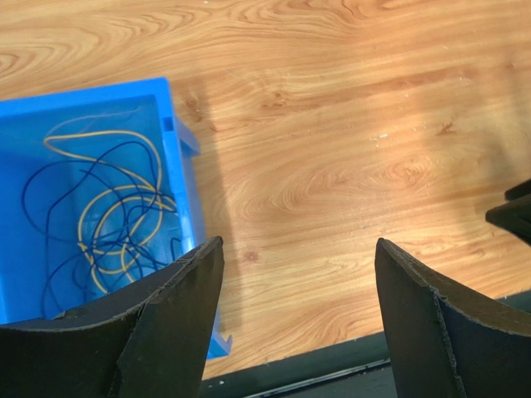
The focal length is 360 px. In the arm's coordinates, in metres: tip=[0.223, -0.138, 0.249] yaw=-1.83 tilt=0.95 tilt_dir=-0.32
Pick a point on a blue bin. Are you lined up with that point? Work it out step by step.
Blue bin: pixel (46, 189)
Where the gripper would land, going straight down: (279, 235)
Gap right in the picture ≈ -0.216 m
Gap up in the picture ≈ 0.040 m
Picture right, in the arm's axes = (cos(yaw), sin(yaw)) = (cos(-1.83), sin(-1.83)) = (-0.256, -0.967)
Picture up, in the arm's axes = (-sin(yaw), cos(yaw)) = (0.967, -0.256)
Move = gap right × picture right + gap up × picture up = -0.216 × (-0.256, -0.967) + 0.040 × (0.967, -0.256) = (0.094, 0.199) m
New position = tip + move = (0.223, -0.138) + (0.094, 0.199) = (0.317, 0.061) m
Distance to move = √(0.094² + 0.199²) = 0.220 m
Lined up (within 0.02 m)? 0.220 ≥ 0.02, so no
